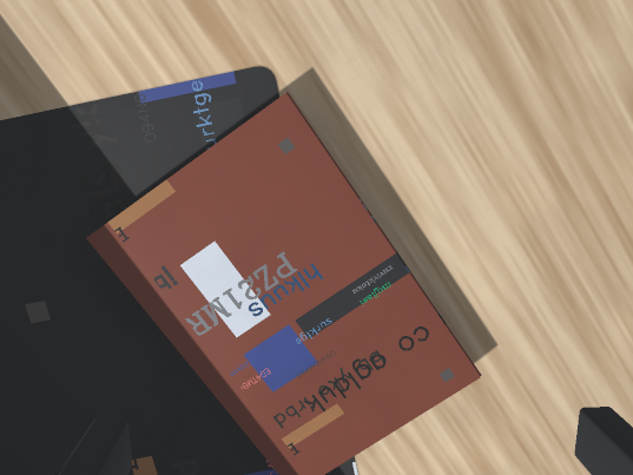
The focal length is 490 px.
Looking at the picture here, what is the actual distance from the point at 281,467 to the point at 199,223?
0.142 m

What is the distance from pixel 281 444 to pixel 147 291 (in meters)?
0.110

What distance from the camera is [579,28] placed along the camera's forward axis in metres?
0.240

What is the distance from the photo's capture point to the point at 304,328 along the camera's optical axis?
256 millimetres

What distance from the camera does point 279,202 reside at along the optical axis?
0.240m

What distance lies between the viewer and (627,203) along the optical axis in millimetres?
261

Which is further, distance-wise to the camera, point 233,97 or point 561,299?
point 561,299

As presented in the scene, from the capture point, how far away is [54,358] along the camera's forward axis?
0.882 ft

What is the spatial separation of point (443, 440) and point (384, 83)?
0.203 metres

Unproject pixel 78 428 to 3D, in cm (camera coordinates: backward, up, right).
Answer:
(-27.9, -10.8, -13.5)

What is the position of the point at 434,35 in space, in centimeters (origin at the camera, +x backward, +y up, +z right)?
(-23.8, 9.8, 5.7)

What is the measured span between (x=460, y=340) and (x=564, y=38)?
163 millimetres

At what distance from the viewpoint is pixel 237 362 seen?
0.259 m

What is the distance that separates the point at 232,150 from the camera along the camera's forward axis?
0.767 feet

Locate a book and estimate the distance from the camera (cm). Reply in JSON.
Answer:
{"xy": [285, 296], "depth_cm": 25.1}

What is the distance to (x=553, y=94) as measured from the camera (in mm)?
247
